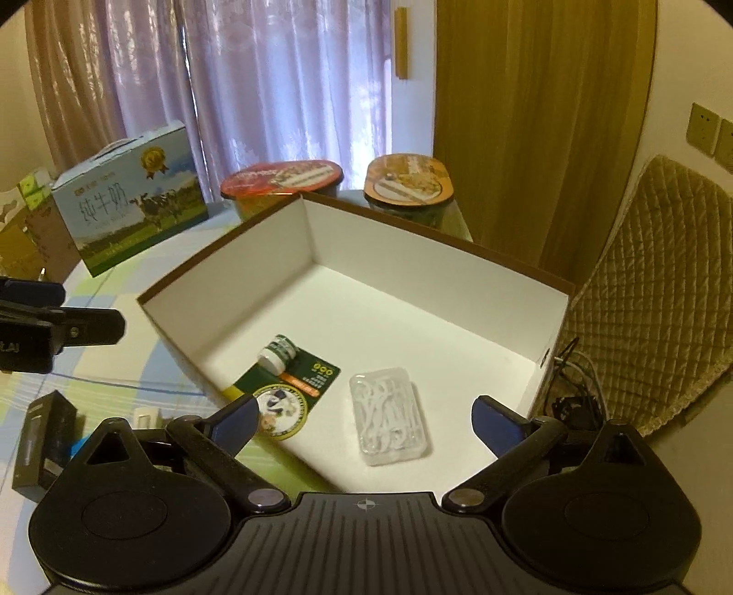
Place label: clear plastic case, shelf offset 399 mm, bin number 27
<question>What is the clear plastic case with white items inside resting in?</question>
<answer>The large open white box</answer>
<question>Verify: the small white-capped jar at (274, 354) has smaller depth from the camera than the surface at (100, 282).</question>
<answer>yes</answer>
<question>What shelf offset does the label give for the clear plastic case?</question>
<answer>The label gives a shelf offset of 399 mm.</answer>
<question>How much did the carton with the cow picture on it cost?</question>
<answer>The photo can't tell us what the carton cost.</answer>
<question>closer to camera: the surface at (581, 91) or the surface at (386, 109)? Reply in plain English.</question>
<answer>The surface at (581, 91).</answer>
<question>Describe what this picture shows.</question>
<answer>A black gripper is over a large open white box holding a small jar, a dark green card and a clear plastic case, on a checked tablecloth with a cow-picture carton and two lidded tubs nearby, in front of curtains and a wooden panel.</answer>
